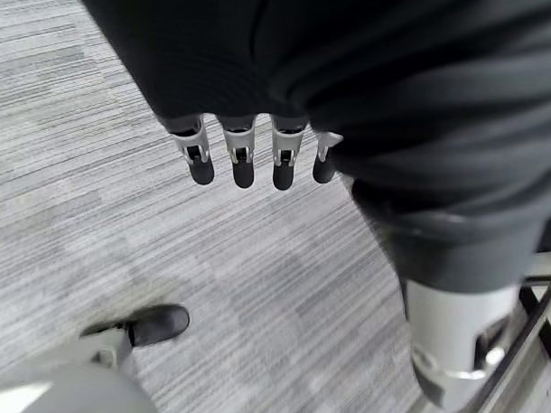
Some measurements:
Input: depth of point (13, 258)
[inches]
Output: Close to 19.6 in.
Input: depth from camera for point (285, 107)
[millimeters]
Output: About 91 mm.
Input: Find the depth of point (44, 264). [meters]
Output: It's 0.511 m away.
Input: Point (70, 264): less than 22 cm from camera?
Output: No.
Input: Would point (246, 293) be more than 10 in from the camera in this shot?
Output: Yes.
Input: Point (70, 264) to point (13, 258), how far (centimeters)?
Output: ~8.8 cm
